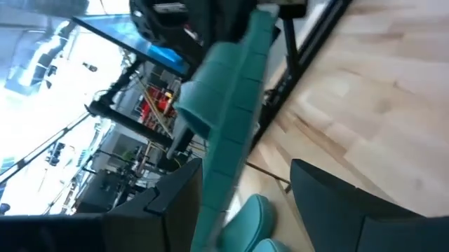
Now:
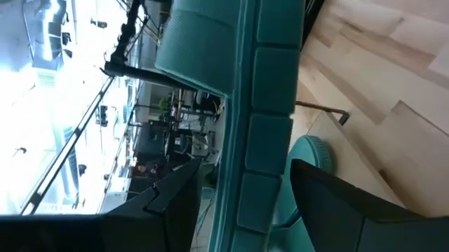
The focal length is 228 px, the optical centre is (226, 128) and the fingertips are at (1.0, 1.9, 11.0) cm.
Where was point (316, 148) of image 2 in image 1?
[262, 205]
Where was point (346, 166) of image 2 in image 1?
[284, 223]
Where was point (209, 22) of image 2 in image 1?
[209, 89]
